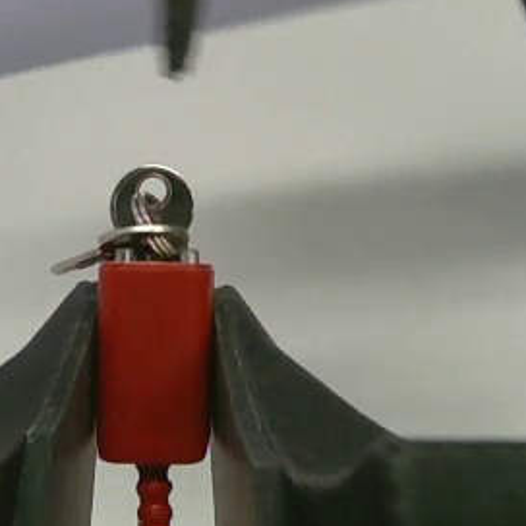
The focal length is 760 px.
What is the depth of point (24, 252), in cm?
49.5
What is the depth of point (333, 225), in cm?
43.6
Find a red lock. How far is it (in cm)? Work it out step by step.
Pixel: (153, 422)
Edge pixels: (154, 465), (156, 262)
Size in the image = √((156 − 154)² + (465 − 262)²) = 203 px
True size ≈ 3.1 cm
Distance from the camera = focal length × true size ÷ size in the image = 760 × 3.1 ÷ 203 = 11.6 cm
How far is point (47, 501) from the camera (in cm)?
7.7
